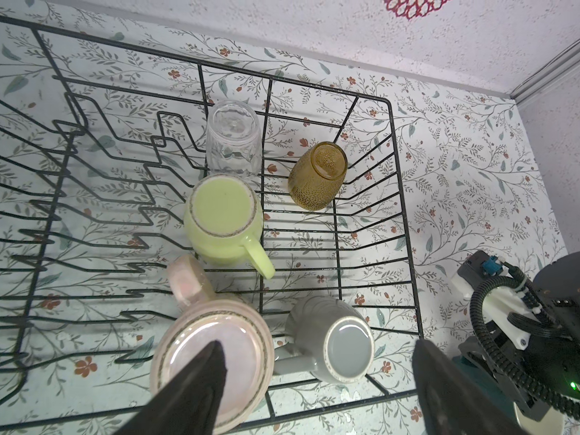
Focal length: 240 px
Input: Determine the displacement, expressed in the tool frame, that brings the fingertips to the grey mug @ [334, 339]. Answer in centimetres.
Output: Right 1.3 cm, then down 10.6 cm, then forward 9.0 cm.
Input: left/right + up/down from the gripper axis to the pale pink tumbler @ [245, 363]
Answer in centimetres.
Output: Left 5.5 cm, then down 8.6 cm.
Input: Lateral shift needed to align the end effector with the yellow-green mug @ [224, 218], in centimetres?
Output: Left 8.4 cm.
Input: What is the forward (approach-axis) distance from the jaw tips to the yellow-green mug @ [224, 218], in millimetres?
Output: 132 mm.
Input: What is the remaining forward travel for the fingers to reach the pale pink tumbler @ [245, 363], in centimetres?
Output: 5.6 cm.
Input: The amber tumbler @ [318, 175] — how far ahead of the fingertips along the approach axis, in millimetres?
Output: 219 mm.
